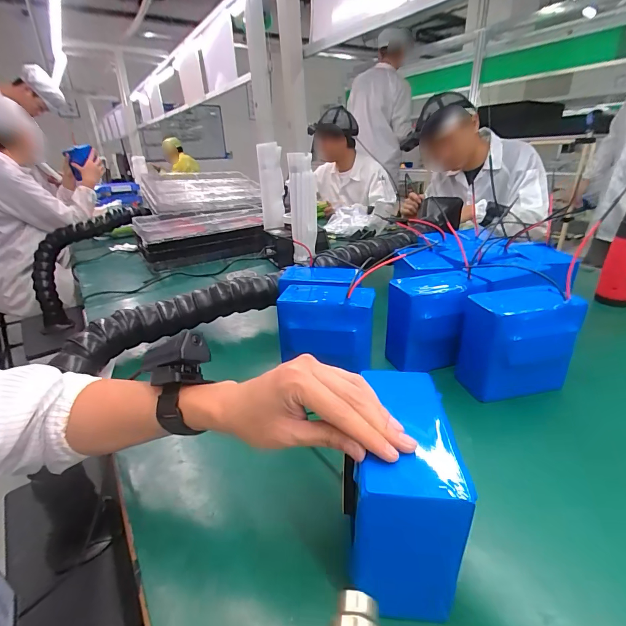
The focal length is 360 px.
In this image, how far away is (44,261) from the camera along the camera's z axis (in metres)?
1.331

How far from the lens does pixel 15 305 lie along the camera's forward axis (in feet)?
5.011

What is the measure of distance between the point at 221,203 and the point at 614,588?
150.0 cm

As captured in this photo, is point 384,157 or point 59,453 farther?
point 384,157

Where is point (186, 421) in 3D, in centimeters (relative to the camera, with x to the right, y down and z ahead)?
(-11.4, 9.8, 32.0)

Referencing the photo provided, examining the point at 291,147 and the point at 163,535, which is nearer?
the point at 163,535

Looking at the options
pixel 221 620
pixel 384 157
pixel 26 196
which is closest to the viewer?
pixel 221 620

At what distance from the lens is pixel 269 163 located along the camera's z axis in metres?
1.086

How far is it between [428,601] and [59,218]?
1851mm

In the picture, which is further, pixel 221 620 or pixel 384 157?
pixel 384 157

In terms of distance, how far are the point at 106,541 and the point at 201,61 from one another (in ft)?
5.336

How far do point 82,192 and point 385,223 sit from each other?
1396 millimetres

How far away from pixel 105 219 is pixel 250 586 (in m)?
1.453

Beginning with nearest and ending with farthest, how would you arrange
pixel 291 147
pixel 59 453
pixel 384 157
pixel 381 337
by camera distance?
1. pixel 59 453
2. pixel 381 337
3. pixel 291 147
4. pixel 384 157

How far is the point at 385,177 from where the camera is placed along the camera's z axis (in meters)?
1.776

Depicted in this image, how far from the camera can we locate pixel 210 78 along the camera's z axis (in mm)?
1442

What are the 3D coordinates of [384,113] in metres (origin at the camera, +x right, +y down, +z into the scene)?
(0.452, -1.260, 2.244)

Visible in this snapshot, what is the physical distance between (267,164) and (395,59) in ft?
5.770

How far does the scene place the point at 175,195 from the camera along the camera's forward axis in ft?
4.620

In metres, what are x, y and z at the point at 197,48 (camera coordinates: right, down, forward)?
(-0.460, -1.056, 1.418)

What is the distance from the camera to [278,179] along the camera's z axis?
1.119 meters

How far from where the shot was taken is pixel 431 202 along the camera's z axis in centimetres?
108.6

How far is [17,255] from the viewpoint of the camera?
1532 millimetres
